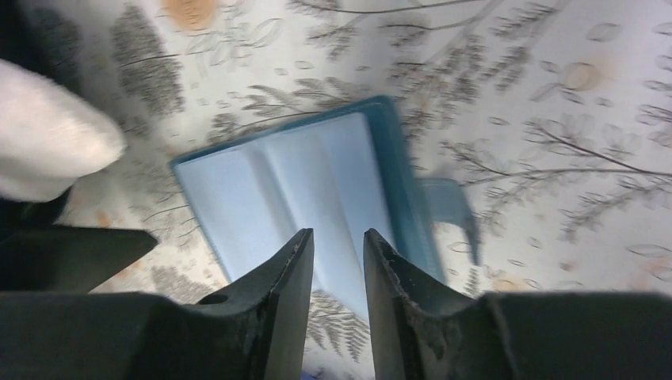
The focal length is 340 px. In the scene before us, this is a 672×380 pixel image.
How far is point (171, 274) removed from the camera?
29.9 cm

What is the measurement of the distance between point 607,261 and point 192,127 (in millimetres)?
220

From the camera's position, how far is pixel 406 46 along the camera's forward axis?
13.4 centimetres

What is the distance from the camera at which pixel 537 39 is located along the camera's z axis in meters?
0.11

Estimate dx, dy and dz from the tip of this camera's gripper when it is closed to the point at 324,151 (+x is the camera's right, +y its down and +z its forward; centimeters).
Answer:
(-0.7, -3.9, 2.1)

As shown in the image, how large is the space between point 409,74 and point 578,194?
79 mm

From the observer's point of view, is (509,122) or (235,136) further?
(235,136)

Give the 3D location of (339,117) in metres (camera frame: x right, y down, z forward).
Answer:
(0.000, -0.036, 0.159)

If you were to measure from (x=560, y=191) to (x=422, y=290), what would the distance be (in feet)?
0.28

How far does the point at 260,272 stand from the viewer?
0.10 meters

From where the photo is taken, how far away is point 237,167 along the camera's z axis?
0.20m

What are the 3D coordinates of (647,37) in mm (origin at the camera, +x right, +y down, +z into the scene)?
(92, -47, 102)

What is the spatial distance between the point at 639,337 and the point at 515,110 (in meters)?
0.11

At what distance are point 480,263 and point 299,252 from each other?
9.3cm

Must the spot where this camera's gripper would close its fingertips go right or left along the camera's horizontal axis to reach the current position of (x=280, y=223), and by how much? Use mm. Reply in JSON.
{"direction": "left", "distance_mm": 35}

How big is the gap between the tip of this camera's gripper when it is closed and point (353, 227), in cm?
3.4

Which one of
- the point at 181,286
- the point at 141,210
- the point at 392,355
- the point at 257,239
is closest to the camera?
the point at 392,355

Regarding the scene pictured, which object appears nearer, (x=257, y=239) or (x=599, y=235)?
(x=599, y=235)

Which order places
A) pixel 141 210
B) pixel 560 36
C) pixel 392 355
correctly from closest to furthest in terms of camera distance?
pixel 392 355 → pixel 560 36 → pixel 141 210

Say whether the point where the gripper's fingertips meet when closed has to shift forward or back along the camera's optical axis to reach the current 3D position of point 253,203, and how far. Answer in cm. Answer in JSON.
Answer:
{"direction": "forward", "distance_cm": 5.9}

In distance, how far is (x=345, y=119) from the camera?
0.520ft

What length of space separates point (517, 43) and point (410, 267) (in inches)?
3.37

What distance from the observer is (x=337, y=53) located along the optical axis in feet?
0.48

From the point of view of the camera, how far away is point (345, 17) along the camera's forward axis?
140 mm

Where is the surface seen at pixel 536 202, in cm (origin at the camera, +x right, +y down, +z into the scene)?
(7.9, 0.3, 13.6)

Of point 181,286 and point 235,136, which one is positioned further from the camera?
point 181,286

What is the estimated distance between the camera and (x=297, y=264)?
0.332 ft
